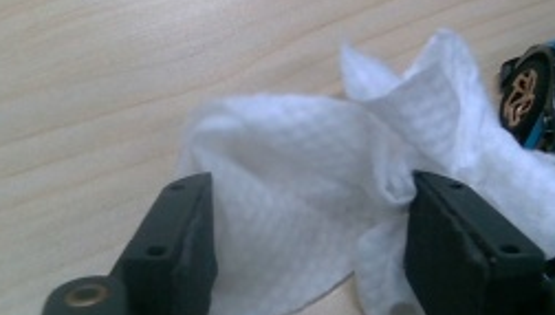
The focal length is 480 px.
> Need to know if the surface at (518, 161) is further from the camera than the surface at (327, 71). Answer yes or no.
no
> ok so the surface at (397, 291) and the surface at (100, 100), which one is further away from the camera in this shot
the surface at (100, 100)
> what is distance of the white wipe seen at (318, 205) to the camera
103 millimeters
